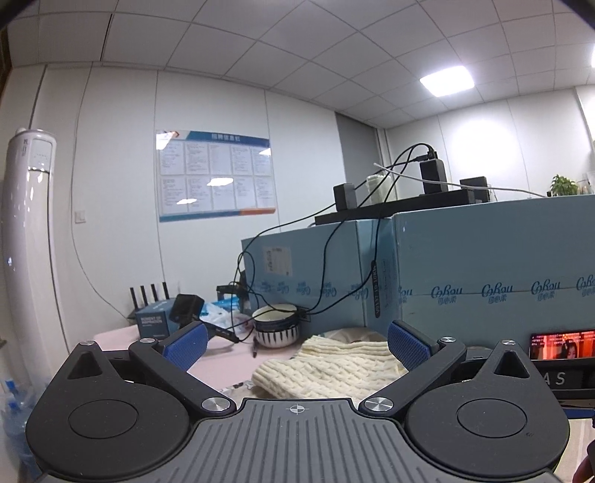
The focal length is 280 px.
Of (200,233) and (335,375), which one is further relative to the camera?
(200,233)

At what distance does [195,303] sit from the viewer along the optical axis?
0.618 meters

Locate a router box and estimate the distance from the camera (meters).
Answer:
[156,320], 0.740 meters

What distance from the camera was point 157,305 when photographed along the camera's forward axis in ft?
2.766

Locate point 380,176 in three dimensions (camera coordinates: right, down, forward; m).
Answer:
(0.166, -0.162, 0.535)

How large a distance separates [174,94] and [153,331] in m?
2.153

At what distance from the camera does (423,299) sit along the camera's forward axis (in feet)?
1.389

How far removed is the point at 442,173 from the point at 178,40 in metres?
2.203

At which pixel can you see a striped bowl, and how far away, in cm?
(276, 327), 62.0 cm

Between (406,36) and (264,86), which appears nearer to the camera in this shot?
(406,36)

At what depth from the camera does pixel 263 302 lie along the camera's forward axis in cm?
79.3

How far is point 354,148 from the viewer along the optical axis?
3.622 meters

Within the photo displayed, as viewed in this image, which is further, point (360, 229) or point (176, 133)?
point (176, 133)

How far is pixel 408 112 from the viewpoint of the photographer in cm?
345.0

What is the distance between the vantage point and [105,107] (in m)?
1.551

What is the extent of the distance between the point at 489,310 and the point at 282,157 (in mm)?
2706

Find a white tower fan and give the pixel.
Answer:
[25, 242]

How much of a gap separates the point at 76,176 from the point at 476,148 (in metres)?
4.423

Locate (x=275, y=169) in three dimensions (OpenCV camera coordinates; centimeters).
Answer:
(-23.5, -87.4, 271.2)

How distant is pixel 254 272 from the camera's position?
78.3 cm
